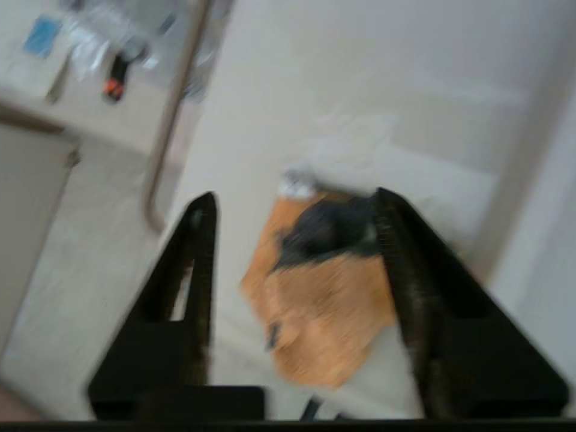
Find out if pixel x=314, y=177 is farther than 670 mm from the camera
Answer:
No.
What's the depth of the counter near x=416, y=120 in this frame?
Answer:
Roughly 267 mm.
Okay, how far behind pixel x=463, y=203 does pixel x=58, y=357 sit?
Answer:
Roughly 1122 mm.
Farther one, pixel x=493, y=185 or pixel x=259, y=98?
Answer:
Pixel x=259, y=98.
How far off is pixel x=378, y=99 from whoever took this picture?
Answer:
Roughly 274 mm.
What is the distance between the camera and pixel x=189, y=179?
Answer:
Roughly 315 mm.
Could you tell me how far apart pixel x=259, y=98 and the counter near x=416, y=120 really are?
Answer:
Roughly 115 mm.
Judging from the image, how far is pixel x=493, y=185 from pixel x=189, y=179?
Answer:
Roughly 218 mm.
